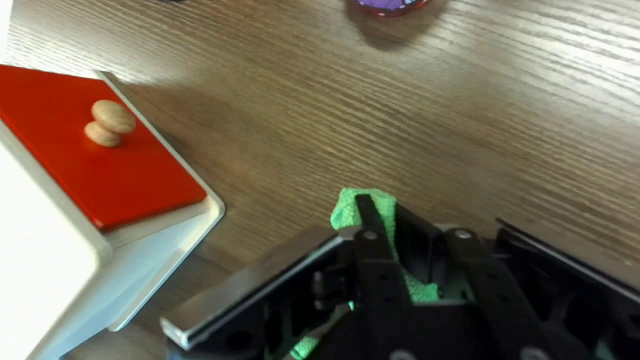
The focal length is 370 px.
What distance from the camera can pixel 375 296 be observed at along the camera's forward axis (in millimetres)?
88

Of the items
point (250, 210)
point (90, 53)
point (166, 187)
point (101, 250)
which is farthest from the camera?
point (90, 53)

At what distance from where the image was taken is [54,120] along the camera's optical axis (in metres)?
0.209

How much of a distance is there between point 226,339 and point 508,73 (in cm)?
20.5

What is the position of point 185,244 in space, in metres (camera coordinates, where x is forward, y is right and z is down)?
(0.281, -0.104, 0.048)

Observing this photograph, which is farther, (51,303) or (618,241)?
(618,241)

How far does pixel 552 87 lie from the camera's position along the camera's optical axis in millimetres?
205

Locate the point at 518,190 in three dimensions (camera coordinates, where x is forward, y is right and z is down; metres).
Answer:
(0.218, 0.117, 0.005)

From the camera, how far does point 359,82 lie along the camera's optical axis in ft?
0.776

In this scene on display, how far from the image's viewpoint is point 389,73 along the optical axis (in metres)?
0.230

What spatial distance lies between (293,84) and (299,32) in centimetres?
3.4

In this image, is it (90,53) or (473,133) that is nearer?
(473,133)

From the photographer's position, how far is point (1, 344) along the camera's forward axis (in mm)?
190

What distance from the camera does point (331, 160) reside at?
25.0cm

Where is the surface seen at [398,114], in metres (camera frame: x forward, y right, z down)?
(0.232, 0.048, -0.042)

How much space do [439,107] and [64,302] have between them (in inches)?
8.88

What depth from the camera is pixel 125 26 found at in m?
0.284

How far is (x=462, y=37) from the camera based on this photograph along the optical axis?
0.705 feet

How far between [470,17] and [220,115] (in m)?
0.177

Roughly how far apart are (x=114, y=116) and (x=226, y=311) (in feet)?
0.578

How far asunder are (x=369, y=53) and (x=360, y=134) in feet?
0.169

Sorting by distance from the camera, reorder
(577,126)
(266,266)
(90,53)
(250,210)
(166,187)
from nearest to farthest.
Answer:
(266,266)
(577,126)
(166,187)
(250,210)
(90,53)
